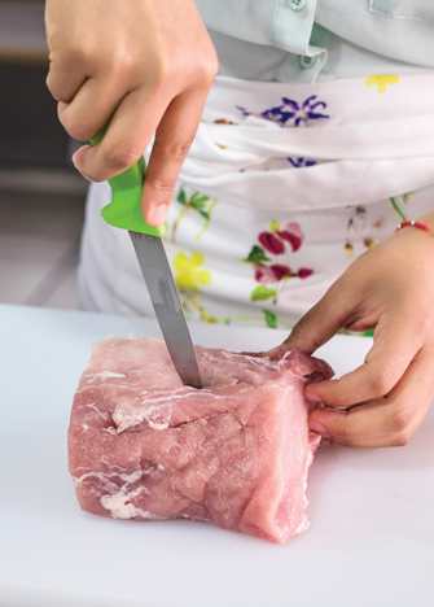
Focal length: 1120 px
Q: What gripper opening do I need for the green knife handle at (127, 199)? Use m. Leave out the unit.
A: 0.024
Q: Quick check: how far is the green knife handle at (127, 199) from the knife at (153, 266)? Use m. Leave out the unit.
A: 0.052
